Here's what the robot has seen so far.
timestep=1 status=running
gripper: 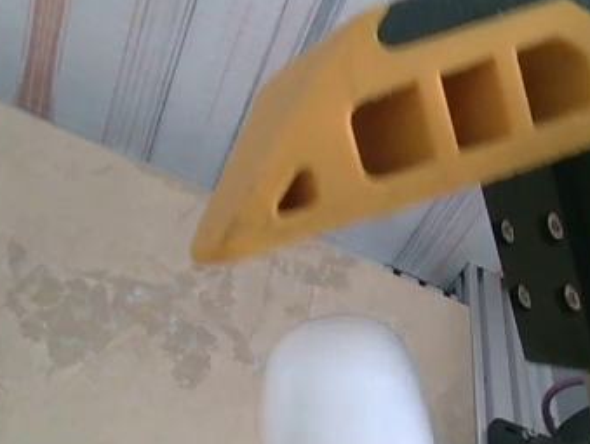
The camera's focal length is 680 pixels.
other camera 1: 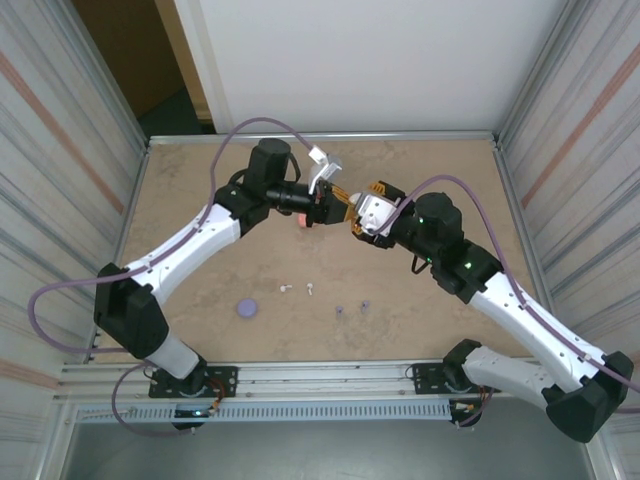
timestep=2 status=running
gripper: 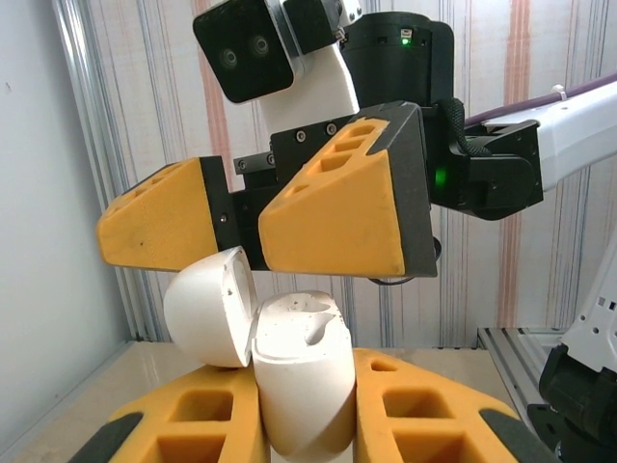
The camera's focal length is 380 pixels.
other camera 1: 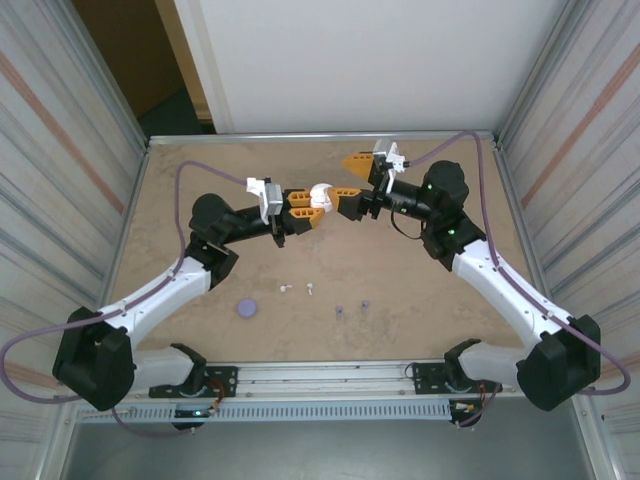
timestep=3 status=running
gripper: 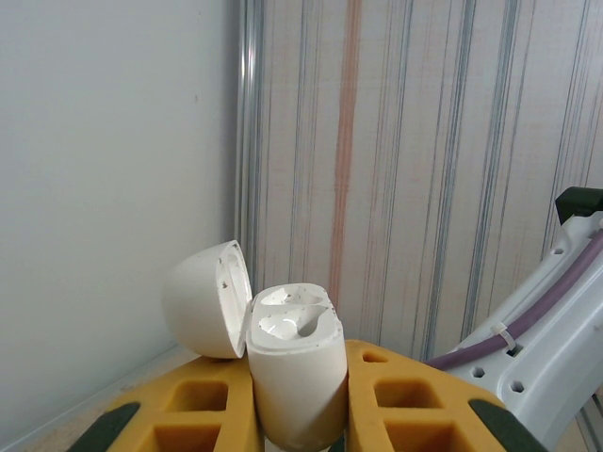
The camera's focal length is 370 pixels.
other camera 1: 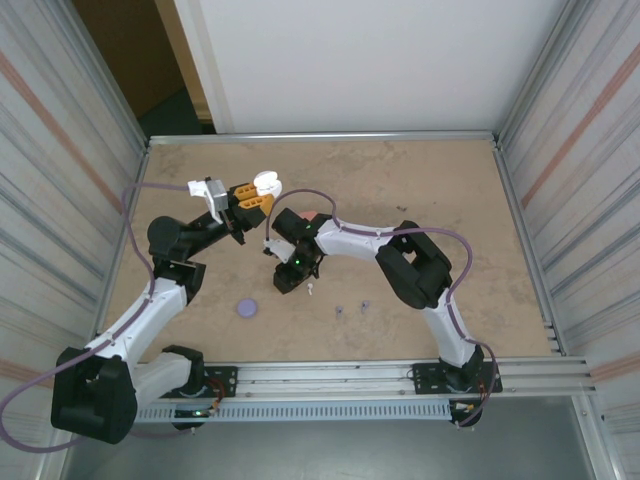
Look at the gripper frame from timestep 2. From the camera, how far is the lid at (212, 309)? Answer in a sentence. The lid at (212, 309) sits about 7.2cm away.
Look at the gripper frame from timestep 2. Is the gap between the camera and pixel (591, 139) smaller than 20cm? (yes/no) No.
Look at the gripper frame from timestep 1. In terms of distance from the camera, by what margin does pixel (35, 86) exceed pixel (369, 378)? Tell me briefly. Roughly 62.5cm farther from the camera.
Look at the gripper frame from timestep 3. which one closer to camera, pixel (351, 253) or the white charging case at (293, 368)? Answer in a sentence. The white charging case at (293, 368) is nearer.
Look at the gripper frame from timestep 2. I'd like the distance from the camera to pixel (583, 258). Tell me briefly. About 66.3cm from the camera.
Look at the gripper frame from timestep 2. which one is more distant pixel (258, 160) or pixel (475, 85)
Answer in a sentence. The farther one is pixel (475, 85).
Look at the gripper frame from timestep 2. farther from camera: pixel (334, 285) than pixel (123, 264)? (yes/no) Yes.
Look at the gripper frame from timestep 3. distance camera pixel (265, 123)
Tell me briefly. 89.9cm or so.
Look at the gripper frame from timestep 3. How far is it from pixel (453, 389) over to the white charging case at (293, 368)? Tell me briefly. About 2.8cm.
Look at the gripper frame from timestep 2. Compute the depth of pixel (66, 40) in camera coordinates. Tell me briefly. 69.1cm.
